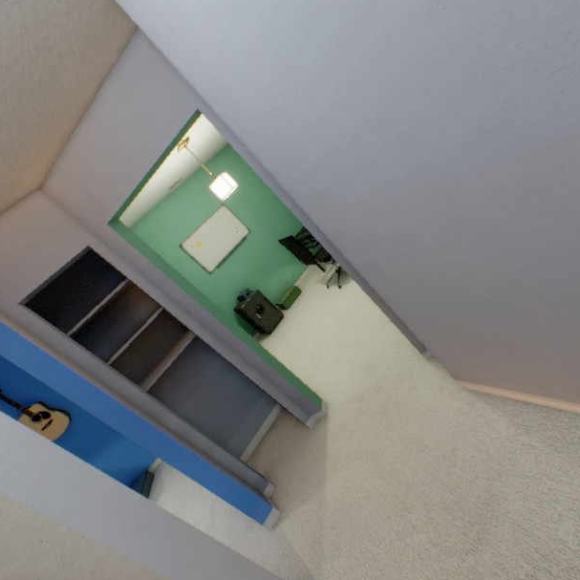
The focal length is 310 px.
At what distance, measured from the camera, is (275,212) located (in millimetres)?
5371

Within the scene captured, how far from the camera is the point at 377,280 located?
1.48m

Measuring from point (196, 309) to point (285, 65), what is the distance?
1588 mm

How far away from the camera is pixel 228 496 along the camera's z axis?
1.98 metres

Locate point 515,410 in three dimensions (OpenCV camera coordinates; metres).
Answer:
(1.12, 0.60, 1.52)

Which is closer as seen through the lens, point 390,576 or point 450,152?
point 450,152

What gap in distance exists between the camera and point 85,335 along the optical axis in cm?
237

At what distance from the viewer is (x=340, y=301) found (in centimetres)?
380

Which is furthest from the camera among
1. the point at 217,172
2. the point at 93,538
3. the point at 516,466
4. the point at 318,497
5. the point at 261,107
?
the point at 217,172

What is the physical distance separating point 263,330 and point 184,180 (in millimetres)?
2574

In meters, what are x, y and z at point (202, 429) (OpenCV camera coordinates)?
(-0.77, 1.22, 2.69)

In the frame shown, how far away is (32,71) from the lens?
1.17 m

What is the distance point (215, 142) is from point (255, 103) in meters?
3.63

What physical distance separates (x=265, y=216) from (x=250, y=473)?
400 centimetres

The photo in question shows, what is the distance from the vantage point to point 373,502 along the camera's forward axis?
1.71m

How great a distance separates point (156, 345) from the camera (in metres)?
2.58

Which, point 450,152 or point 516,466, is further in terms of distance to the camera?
point 516,466

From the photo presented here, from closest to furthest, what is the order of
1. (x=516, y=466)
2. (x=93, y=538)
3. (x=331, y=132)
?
1. (x=93, y=538)
2. (x=331, y=132)
3. (x=516, y=466)

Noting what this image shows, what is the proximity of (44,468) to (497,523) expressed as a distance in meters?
1.64

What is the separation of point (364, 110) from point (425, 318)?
1006mm

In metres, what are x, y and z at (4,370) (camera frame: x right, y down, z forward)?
(-3.34, 0.94, 3.62)

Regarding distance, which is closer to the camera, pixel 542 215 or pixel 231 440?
pixel 542 215

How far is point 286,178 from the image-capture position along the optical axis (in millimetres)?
1311
